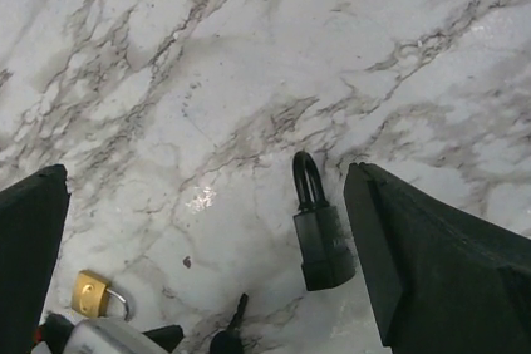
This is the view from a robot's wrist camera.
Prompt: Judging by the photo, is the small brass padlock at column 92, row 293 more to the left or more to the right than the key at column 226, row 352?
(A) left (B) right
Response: A

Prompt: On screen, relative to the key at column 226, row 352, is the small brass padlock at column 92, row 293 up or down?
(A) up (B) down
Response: A

